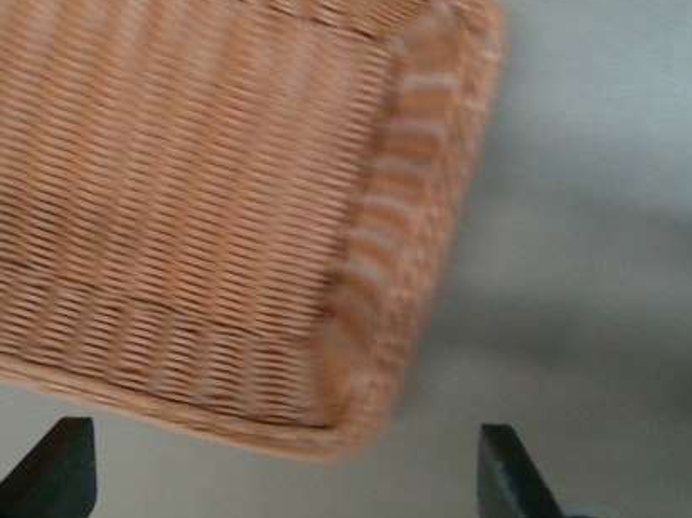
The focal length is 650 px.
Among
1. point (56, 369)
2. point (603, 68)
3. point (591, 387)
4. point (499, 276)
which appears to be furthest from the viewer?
point (591, 387)

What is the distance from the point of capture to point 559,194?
0.362 m

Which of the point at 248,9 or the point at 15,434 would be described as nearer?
the point at 248,9

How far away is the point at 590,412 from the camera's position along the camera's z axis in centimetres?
40.4

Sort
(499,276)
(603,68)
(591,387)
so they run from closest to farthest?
(603,68) → (499,276) → (591,387)

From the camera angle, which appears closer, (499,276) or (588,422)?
(499,276)

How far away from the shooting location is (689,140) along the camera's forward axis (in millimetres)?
355

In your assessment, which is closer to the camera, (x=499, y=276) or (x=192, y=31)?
(x=192, y=31)

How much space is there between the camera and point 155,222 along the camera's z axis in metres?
0.351

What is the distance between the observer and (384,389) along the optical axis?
319mm

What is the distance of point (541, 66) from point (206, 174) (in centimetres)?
18.6

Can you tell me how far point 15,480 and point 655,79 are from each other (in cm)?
34.6

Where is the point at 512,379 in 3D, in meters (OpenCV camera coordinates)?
(0.098, 0.071, 0.394)

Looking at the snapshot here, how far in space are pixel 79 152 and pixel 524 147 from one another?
23.8 cm

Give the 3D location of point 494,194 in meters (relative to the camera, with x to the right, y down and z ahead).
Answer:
(0.081, -0.036, 0.360)

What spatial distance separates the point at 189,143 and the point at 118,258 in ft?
0.249

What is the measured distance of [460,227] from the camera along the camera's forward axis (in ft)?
1.197

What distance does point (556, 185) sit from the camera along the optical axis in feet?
1.182

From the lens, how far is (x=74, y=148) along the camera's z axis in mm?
338

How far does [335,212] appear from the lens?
352 millimetres

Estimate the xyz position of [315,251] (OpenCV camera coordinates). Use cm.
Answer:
(-1.7, -0.5, 35.8)

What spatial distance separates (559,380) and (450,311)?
0.081m

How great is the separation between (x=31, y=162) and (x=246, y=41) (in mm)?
133
